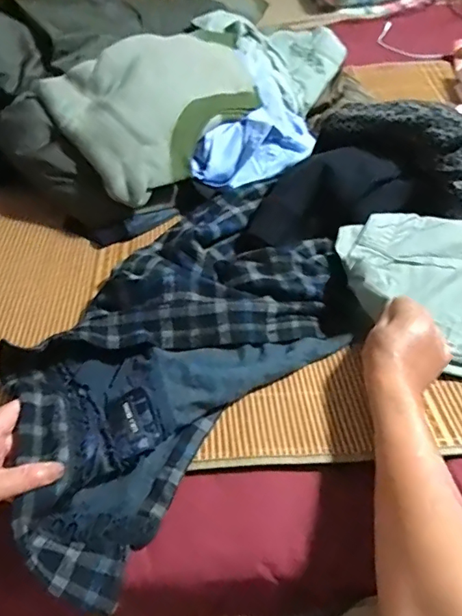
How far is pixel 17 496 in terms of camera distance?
15.92 inches

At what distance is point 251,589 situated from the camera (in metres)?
0.455

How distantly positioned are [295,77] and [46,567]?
2.917 feet

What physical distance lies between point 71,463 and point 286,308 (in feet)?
0.964

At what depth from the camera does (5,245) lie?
72.5cm

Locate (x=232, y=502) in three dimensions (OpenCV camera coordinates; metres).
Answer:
(0.002, 0.193, 0.492)

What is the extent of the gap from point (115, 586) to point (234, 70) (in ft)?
2.387

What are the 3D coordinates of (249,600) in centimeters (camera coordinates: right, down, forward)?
(1.7, 27.3, 46.5)

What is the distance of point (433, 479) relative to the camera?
15.33 inches

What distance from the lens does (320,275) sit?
633mm

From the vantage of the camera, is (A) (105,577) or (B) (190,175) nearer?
(A) (105,577)

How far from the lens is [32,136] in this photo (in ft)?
2.279

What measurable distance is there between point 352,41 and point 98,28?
2.287ft

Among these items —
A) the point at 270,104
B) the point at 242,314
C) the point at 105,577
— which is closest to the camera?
the point at 105,577

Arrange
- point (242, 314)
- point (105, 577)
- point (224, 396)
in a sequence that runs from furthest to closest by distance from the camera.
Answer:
point (242, 314) > point (224, 396) > point (105, 577)

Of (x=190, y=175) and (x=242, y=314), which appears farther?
(x=190, y=175)

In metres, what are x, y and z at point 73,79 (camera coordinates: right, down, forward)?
(-0.236, -0.341, 0.726)

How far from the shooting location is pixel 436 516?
36.0 centimetres

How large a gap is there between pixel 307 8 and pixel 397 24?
0.961 feet

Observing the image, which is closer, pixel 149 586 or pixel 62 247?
pixel 149 586

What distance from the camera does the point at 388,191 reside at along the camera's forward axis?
689 millimetres

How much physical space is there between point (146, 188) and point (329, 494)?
0.459 meters

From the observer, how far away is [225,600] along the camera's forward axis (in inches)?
18.03
